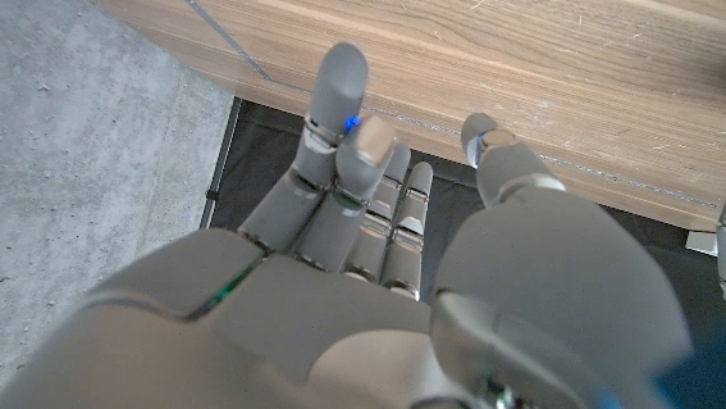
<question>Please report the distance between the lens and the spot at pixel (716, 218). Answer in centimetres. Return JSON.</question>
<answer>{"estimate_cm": 53.2}</answer>
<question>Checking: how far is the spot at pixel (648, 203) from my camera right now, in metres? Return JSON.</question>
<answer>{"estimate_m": 0.570}</answer>
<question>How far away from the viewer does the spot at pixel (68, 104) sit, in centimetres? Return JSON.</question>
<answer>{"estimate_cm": 47.2}</answer>
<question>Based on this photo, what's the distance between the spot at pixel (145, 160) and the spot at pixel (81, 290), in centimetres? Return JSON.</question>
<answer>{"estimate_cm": 25.2}</answer>
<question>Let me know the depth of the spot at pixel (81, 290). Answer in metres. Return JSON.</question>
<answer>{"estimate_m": 0.573}</answer>
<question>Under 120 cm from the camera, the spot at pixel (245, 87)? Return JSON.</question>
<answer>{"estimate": true}</answer>
